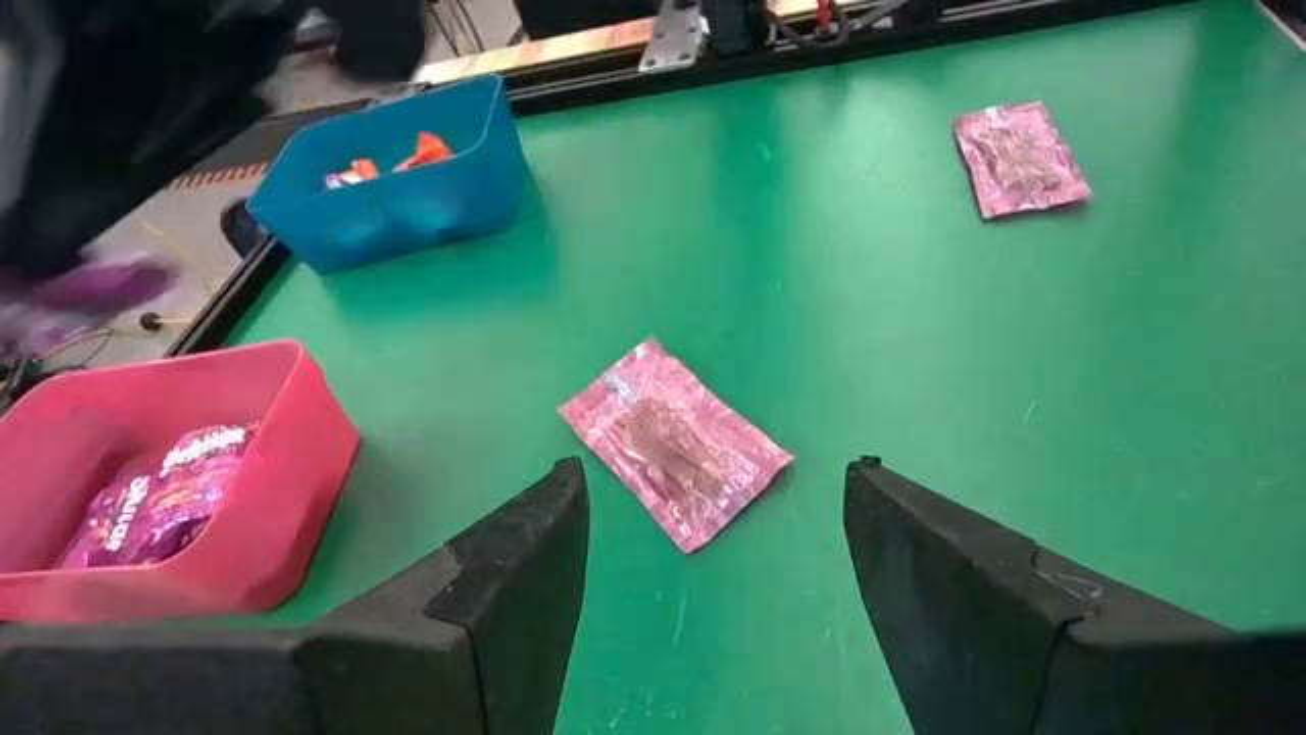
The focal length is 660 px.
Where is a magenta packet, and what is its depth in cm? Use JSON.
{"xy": [152, 511], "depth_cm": 35.4}
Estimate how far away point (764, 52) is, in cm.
53.8
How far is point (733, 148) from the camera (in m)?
0.478
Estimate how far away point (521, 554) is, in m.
0.072
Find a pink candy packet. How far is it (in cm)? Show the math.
Position in the image: (1027, 176)
Opposite edges: (973, 174), (1066, 143)
Size in the image = √((1066 − 973)² + (174 − 143)²) = 98 px
Real size ≈ 5.7 cm
Distance from the camera = focal length × real size ÷ size in the image = 660 × 5.7 ÷ 98 = 38.4 cm
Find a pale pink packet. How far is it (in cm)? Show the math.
Position in the image: (686, 452)
Opposite edges: (624, 483), (716, 400)
Size in the image = √((716 − 624)² + (483 − 400)²) = 124 px
Real size ≈ 6.0 cm
Distance from the camera = focal length × real size ÷ size in the image = 660 × 6.0 ÷ 124 = 31.9 cm
